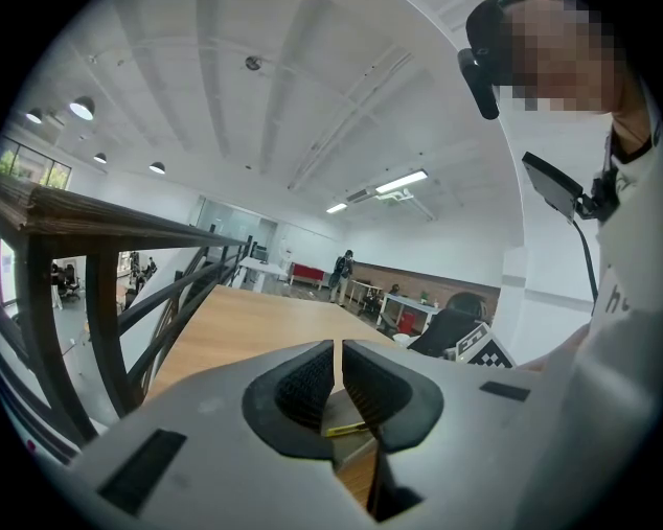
Tell me the distance from the viewpoint to pixel [286, 164].
(A) 14 ft (B) 8 ft
(A)
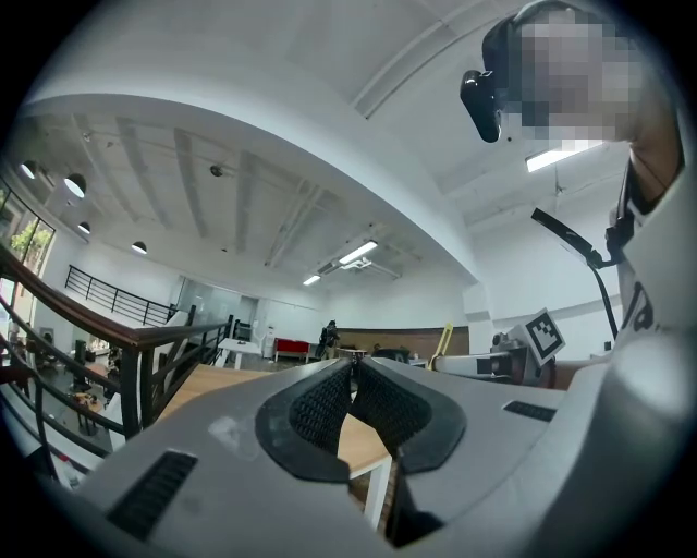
Tell me the distance from the viewpoint to pixel [354, 238].
(A) 13 ft (B) 6 ft
(A)
